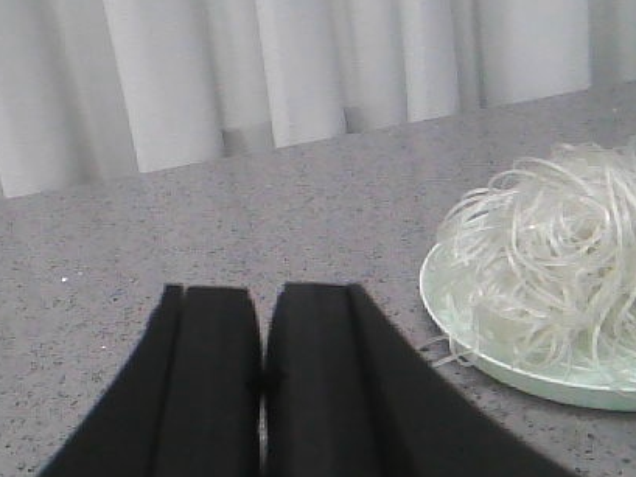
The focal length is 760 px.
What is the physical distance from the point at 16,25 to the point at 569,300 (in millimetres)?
528

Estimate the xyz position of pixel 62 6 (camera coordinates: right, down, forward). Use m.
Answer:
(-0.233, -0.211, 0.669)

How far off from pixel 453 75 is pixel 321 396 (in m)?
0.67

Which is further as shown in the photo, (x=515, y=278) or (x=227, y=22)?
(x=227, y=22)

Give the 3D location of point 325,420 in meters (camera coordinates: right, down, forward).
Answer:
(0.001, 0.020, 0.088)

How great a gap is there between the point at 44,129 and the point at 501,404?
505 millimetres

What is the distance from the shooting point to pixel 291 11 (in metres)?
0.67

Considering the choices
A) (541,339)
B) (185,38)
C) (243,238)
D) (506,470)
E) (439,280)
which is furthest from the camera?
(185,38)

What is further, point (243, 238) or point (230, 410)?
point (243, 238)

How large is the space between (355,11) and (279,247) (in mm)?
278

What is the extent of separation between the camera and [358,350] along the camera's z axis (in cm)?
10.0

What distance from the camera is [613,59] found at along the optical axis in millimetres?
754

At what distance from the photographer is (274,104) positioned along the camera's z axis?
71.5cm

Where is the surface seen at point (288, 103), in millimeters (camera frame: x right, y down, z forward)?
(-28, -128, 711)

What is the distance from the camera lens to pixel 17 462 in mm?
386

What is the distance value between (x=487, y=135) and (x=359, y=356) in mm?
609

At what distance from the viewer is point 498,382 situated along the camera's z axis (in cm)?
39.1

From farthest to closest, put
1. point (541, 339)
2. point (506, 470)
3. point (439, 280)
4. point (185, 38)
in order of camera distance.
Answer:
point (185, 38) → point (439, 280) → point (541, 339) → point (506, 470)

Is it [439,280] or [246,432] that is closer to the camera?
[246,432]

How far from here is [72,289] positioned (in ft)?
1.75

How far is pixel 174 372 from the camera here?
9.2 cm

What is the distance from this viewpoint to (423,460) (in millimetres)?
74

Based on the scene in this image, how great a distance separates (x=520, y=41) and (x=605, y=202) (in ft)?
1.28
